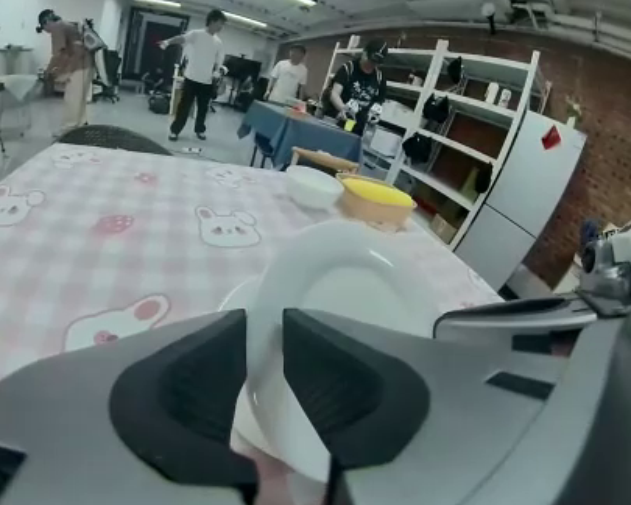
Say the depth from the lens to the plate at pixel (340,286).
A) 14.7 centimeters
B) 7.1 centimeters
A)
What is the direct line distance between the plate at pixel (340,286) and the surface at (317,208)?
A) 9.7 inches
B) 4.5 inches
A)
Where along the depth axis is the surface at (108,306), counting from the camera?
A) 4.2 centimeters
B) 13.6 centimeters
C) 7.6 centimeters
B)
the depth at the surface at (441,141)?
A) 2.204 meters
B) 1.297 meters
A)
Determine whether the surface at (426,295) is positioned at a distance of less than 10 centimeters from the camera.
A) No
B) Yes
A)
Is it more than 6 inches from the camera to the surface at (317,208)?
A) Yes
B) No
A)
